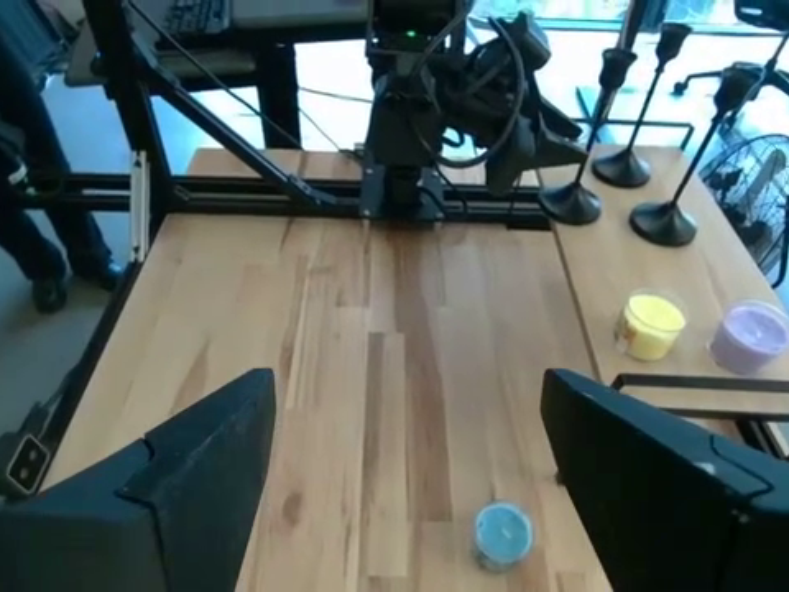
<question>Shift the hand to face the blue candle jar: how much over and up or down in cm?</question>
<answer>right: 10.7 cm, down: 29.7 cm</answer>
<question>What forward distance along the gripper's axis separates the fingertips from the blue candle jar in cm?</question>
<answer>27.3 cm</answer>
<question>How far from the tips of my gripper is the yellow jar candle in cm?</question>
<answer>40.7 cm</answer>
